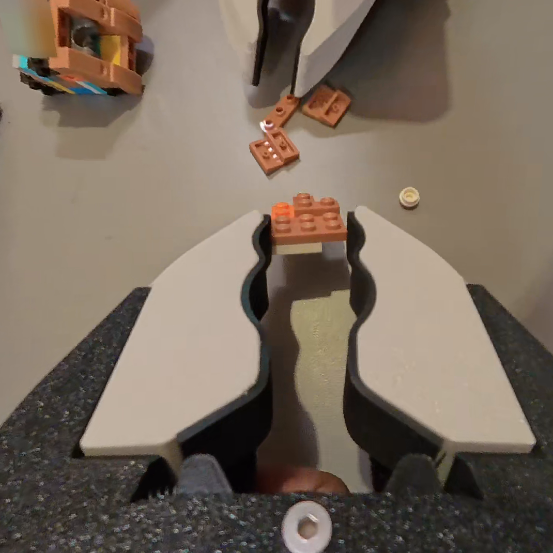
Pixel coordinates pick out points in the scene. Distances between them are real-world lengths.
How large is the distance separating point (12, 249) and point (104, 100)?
8.1cm

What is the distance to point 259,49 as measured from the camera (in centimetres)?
16.6

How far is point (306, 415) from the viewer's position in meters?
0.148

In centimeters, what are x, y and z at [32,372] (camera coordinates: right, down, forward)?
(-9.0, 3.4, 16.7)

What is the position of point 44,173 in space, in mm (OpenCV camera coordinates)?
(-104, -48, 194)

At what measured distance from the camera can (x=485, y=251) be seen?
154 mm

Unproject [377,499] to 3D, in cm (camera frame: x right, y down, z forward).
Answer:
(1.3, 2.8, 5.4)

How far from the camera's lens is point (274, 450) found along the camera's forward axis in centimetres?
14.6

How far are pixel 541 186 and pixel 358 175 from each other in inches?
2.92

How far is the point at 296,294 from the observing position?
0.528ft

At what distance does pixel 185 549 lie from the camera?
5.2cm

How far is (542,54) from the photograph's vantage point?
0.574 ft

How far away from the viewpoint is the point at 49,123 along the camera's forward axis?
0.665 feet

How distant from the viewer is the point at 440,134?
0.561ft

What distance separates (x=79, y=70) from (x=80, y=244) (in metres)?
0.073
